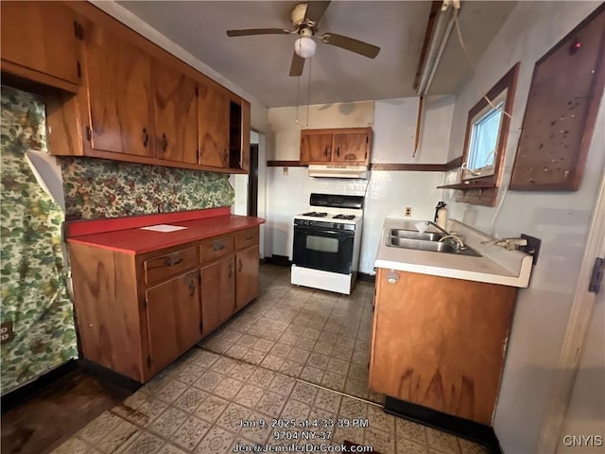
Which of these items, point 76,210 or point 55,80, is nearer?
point 55,80

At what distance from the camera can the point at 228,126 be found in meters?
2.38

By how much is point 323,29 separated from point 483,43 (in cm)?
124

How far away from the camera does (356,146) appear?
120 inches

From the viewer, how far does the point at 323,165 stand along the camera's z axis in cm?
318

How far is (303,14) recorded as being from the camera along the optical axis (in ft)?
5.05

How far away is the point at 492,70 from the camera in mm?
1778

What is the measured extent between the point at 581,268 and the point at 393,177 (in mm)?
2649

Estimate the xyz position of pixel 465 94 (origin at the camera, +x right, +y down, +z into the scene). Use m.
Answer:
(1.68, -1.37, 2.48)

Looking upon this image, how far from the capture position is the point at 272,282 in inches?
130

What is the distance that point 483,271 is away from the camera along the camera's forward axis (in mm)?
1154

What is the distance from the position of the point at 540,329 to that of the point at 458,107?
2592 millimetres

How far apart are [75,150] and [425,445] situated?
8.05ft

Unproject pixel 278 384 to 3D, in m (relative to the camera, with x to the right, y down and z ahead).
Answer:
(-0.16, 1.05, 1.60)

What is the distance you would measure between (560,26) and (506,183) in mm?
713

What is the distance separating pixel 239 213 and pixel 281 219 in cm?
70

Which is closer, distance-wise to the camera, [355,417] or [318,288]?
[355,417]

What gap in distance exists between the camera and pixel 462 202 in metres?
2.19

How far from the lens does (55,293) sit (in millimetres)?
1477

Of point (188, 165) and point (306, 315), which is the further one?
point (306, 315)

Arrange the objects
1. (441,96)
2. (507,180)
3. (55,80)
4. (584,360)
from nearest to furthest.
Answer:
(584,360), (55,80), (507,180), (441,96)

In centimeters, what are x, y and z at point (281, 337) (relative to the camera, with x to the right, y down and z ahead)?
(-19, 97, 211)

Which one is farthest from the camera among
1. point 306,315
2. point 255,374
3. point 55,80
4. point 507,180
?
point 306,315
